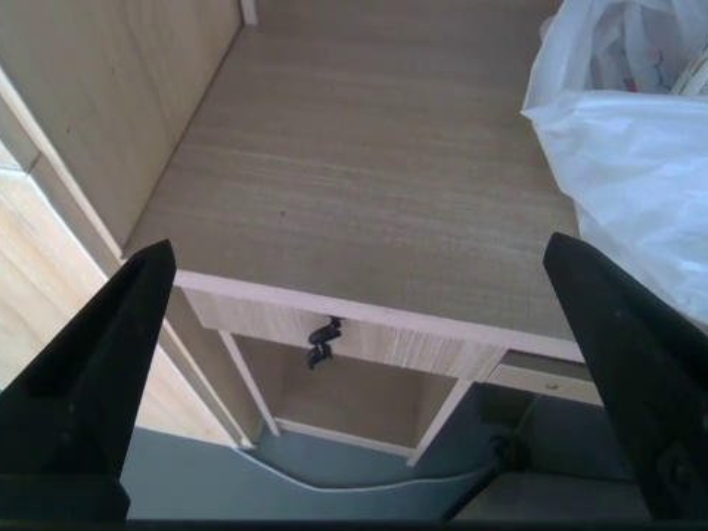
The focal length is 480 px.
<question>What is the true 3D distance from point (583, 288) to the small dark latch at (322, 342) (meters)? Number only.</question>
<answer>0.312</answer>
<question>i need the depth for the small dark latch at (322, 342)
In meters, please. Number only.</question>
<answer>0.410</answer>
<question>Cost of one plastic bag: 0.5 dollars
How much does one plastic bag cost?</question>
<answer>0.5 dollars</answer>
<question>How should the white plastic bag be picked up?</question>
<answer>Gently, gathering its top edges.</answer>
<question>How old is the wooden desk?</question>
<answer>The photo can't tell its age.</answer>
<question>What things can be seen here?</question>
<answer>A wooden desk with a drawer and an open compartment, a white plastic bag, a pale cable, and two dark gripper fingers.</answer>
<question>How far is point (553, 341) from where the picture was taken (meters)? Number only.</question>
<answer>0.355</answer>
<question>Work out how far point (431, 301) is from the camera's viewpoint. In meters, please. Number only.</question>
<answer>0.362</answer>
